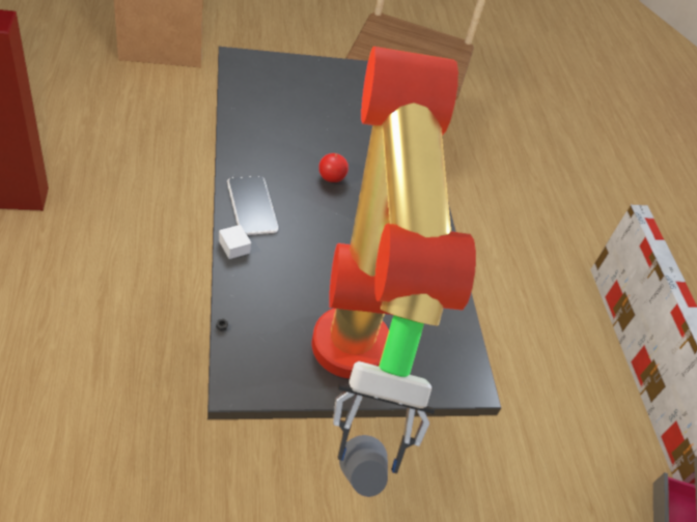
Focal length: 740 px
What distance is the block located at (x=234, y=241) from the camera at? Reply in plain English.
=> The block located at (x=234, y=241) sits about 1.43m away.
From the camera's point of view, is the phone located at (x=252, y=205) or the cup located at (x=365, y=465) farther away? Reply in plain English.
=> It's the phone.
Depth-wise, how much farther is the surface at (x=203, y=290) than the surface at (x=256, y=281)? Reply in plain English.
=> 1.10m more distance.
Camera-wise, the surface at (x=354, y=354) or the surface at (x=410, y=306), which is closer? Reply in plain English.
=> The surface at (x=410, y=306) sits closer.
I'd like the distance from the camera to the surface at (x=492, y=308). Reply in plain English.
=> The camera is 2.67m from the surface at (x=492, y=308).
